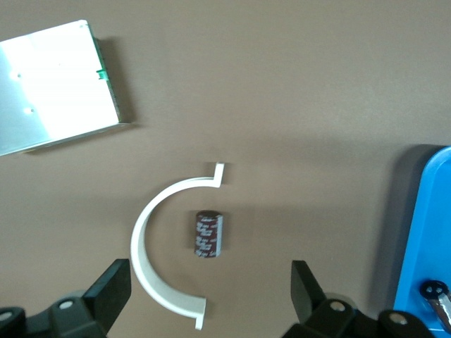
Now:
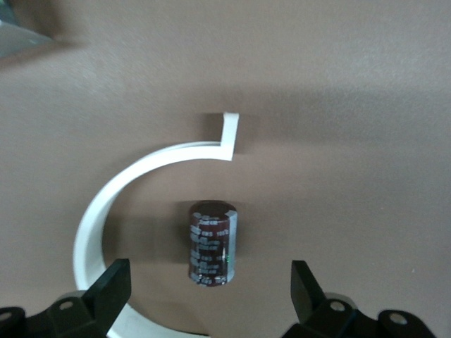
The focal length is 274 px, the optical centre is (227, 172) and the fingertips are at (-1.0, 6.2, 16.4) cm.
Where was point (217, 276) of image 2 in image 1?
[210, 251]
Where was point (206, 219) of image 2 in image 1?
[205, 218]
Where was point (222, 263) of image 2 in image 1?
[213, 243]
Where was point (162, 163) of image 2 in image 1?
[182, 188]
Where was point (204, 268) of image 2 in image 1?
[203, 246]
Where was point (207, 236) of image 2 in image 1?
[205, 227]
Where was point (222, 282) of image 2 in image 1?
[213, 255]
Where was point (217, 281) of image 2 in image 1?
[210, 254]
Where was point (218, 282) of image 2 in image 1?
[211, 254]
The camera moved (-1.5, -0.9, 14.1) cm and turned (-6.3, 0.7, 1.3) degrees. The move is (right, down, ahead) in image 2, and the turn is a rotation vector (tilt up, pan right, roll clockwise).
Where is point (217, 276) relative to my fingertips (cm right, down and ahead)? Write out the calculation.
Same point in image 1: (210, 251)
Lens distortion: small
Corrected for the turn = (210, 251) rotated by (6.3, -0.7, -1.3) degrees = (209, 220)
Parallax in y = 220 - 276 = -56 px
Pixels from centre = 220 - 172 = 48 px
Depth = (focal length × move down - pixels from centre × move ahead) / parallax = (274 × (-0.9) - 48 × 14.1) / (-56) = (-246.6 - 676.8) / (-56) = -923.4 / (-56) = 16.5 cm
Right of the camera = (x - centre x) × depth / focal length = (217 - 227) × 16.5 / 274 = -0.6 cm
Down from the camera = (y - centre y) × depth / focal length = (276 - 172) × 16.5 / 274 = 6.3 cm
Offset = (right, down, depth) - fingertips = (-0.6, 6.3, 16.5) - (-1.0, 6.2, 16.4) = (0.4, 0.1, 0.1) cm
Is that point where the fingertips would close? yes
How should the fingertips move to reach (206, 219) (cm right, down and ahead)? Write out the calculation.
Same point in image 1: (205, 218)
Lens distortion: small
Corrected for the turn = (205, 218) rotated by (6.3, -0.7, -1.3) degrees = (203, 188)
Parallax in y = 188 - 219 = -31 px
Pixels from centre = 188 - 172 = 16 px
Depth = (focal length × move down - pixels from centre × move ahead) / parallax = (274 × (-0.9) - 16 × 14.1) / (-31) = (-246.6 - 225.6) / (-31) = -472.2 / (-31) = 15.2 cm
Right of the camera = (x - centre x) × depth / focal length = (206 - 227) × 15.2 / 274 = -1.2 cm
Down from the camera = (y - centre y) × depth / focal length = (219 - 172) × 15.2 / 274 = 2.6 cm
Offset = (right, down, depth) - fingertips = (-1.2, 2.6, 15.2) - (-1.0, 6.2, 16.4) = (-0.2, -3.6, -1.2) cm
Is that point where the fingertips would close? no
